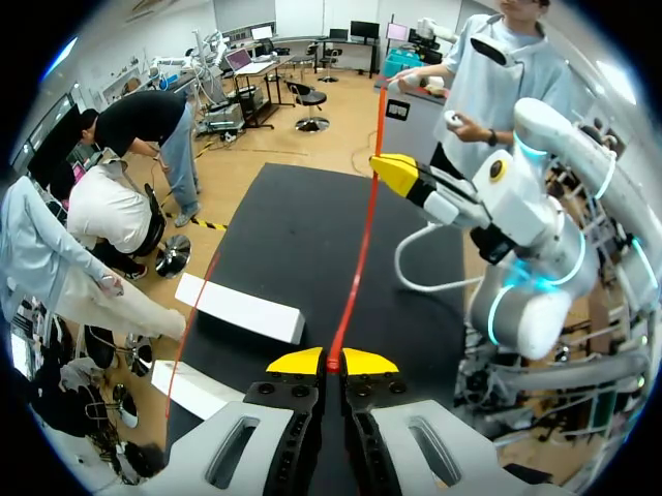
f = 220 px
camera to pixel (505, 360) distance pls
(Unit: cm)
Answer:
78.4 cm
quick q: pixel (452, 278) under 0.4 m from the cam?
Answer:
No
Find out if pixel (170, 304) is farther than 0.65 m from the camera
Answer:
Yes
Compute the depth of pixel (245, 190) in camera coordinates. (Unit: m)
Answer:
1.656 m
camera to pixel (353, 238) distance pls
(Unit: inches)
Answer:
22.8 in
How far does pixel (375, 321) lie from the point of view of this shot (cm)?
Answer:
48.2 cm
